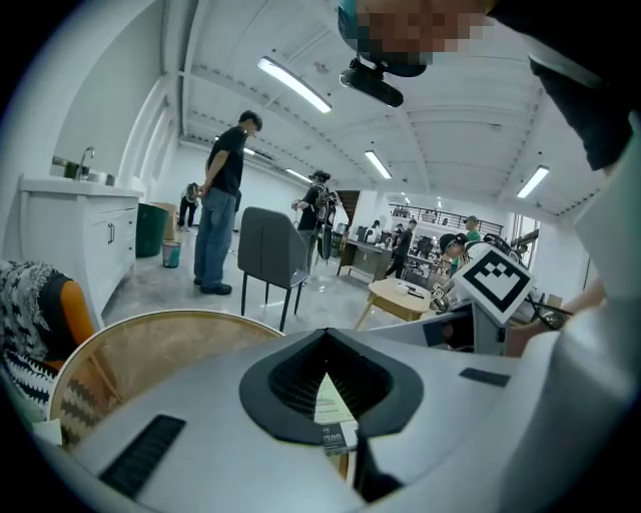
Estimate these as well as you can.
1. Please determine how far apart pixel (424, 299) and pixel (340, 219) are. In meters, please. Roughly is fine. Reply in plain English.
Around 4.6m.
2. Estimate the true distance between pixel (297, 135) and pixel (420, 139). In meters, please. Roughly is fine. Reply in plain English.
About 2.7m, straight-line.
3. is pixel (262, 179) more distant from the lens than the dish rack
This photo doesn't show any dish rack.
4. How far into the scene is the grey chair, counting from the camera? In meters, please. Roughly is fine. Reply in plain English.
That's 0.8m.
